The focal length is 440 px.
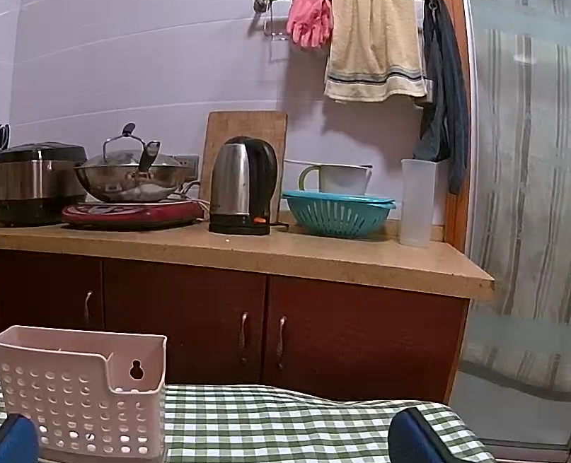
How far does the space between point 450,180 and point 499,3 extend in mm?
873

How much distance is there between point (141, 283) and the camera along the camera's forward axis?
84.8cm

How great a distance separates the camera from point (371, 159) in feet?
4.221

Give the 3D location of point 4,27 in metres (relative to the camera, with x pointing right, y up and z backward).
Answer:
(-1.153, 0.955, -1.459)

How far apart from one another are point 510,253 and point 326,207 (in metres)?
0.849

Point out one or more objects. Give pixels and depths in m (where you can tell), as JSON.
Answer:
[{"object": "pale pink perforated utensil holder", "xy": [82, 396], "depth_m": 0.374}, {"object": "sliding glass door", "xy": [549, 188]}, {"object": "kettle", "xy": [245, 188], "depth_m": 1.003}]

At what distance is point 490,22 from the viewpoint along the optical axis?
1.398m

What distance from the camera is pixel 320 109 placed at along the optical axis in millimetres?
1308

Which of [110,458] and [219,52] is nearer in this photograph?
[110,458]

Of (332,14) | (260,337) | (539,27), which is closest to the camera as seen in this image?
(260,337)

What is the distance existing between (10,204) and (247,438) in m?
0.959

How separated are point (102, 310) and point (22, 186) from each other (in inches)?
18.75

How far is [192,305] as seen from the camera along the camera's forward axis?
0.829m

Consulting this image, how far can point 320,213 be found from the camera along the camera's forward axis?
106.2cm

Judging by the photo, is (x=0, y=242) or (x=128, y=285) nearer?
(x=128, y=285)

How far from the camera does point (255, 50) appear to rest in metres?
1.331

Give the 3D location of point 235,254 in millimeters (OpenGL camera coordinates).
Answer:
(-92, -41, -792)

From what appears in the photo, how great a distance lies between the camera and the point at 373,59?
1.176 meters
